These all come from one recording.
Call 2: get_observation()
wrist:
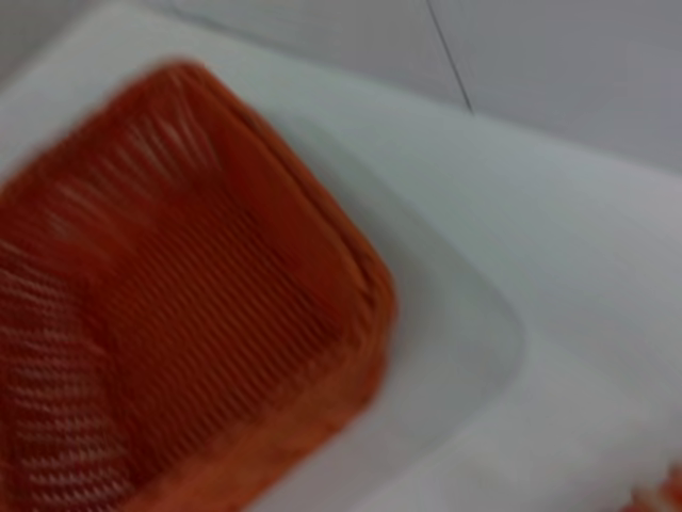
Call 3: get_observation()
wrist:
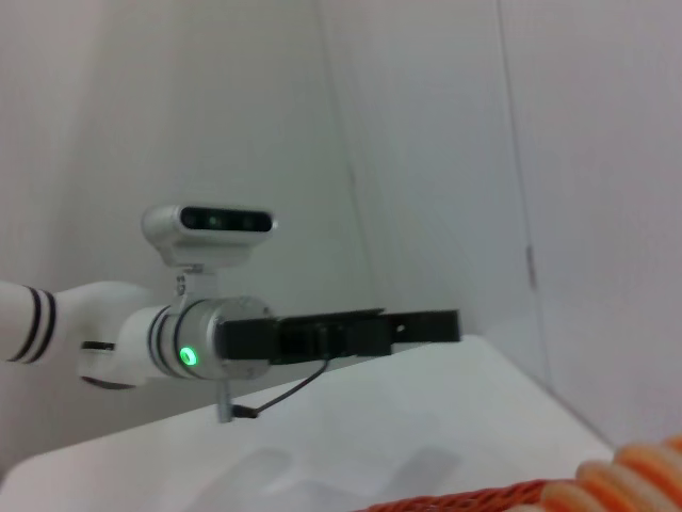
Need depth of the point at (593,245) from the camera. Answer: ~19.4 inches.
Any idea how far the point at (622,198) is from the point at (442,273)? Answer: ~13.3 inches.
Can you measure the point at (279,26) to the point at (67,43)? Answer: ~10.7 inches.
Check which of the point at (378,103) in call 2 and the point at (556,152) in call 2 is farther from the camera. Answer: The point at (378,103) in call 2.
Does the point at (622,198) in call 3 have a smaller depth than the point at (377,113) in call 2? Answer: No.
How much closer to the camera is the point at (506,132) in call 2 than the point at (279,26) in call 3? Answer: 22.4 inches.
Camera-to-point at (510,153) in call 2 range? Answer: ~12.4 inches.
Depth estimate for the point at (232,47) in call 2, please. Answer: ~18.0 inches.
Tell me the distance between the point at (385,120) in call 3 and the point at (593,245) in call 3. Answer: ~15.0 inches.
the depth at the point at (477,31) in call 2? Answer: ~14.0 inches.
